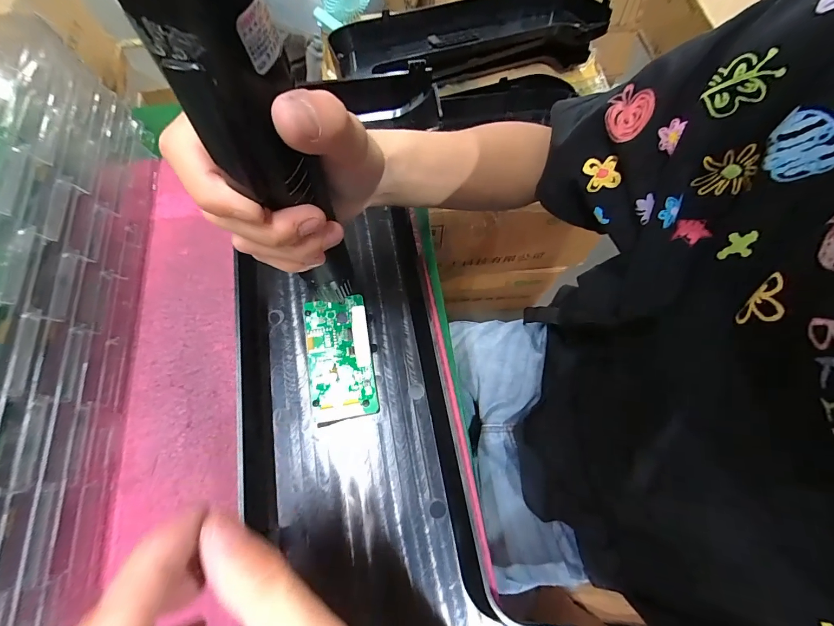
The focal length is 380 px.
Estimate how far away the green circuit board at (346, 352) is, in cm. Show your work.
Edges: (328, 301), (345, 420)
Actual size ≈ 9.3 cm
Size in pixels = sqrt((345 - 328)^2 + (420 - 301)^2) = 120 px
Distance = focal length * actual size / size in pixels = 380 * 9.3 / 120 = 29.5 cm
